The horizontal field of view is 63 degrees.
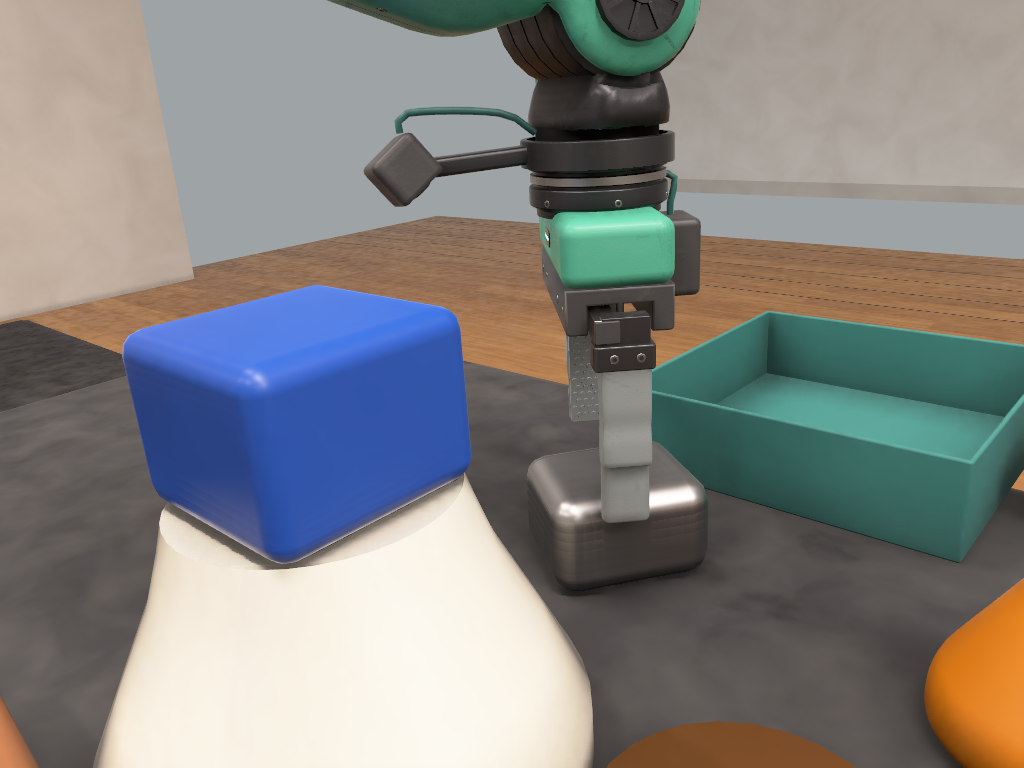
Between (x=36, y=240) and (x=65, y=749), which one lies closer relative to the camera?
(x=65, y=749)

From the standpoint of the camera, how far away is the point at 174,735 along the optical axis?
0.243 meters

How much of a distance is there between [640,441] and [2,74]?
508.9cm

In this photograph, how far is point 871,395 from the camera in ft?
1.994

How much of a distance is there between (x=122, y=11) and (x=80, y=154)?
2.782 feet

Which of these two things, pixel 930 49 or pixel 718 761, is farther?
pixel 930 49

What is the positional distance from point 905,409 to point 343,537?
0.466m

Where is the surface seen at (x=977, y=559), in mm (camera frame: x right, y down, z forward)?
(229, 86, 409)

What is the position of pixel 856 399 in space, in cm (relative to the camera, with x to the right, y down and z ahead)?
(25.0, 1.1, 60.2)

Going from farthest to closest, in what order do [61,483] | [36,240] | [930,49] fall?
[930,49] > [36,240] > [61,483]

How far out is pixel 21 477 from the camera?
577mm

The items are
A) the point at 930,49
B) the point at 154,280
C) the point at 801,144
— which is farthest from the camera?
the point at 801,144

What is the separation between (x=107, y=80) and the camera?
471.9cm

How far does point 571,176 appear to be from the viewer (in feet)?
1.175

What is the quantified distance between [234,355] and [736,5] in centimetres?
757.4

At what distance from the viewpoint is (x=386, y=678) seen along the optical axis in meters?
0.240

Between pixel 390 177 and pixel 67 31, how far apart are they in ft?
16.850

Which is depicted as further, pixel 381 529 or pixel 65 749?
pixel 65 749

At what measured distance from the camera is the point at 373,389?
240 millimetres

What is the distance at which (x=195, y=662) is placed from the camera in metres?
0.243

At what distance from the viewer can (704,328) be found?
356.7 centimetres

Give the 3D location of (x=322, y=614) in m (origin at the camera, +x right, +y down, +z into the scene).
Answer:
(-0.054, 0.065, 0.236)

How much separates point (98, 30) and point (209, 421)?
5320 mm
